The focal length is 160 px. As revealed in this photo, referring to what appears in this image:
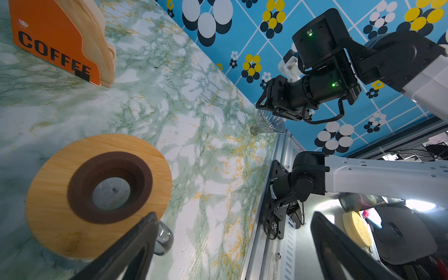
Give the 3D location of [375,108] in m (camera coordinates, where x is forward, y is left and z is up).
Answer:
(0.528, -0.478, 0.064)

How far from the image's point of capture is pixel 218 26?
583 millimetres

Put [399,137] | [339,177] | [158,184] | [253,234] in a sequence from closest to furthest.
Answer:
1. [158,184]
2. [339,177]
3. [253,234]
4. [399,137]

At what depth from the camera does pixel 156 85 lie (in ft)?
1.204

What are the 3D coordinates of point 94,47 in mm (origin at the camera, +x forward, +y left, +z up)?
(242, 217, 119)

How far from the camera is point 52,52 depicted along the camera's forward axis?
9.58 inches

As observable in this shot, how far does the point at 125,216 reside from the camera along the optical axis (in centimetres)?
13.3

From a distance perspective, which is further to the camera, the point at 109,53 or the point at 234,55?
the point at 234,55

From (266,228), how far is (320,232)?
0.305 meters

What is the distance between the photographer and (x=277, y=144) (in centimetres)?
57.2

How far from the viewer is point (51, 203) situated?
4.43 inches

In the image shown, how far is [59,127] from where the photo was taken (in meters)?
0.222

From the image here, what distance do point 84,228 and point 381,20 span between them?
2.292 ft

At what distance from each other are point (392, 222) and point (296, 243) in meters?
1.115

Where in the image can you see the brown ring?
(81,192)

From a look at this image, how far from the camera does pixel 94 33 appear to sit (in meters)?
0.242

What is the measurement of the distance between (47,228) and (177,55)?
1.511 ft

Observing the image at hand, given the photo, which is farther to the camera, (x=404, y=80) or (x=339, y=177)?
(x=339, y=177)
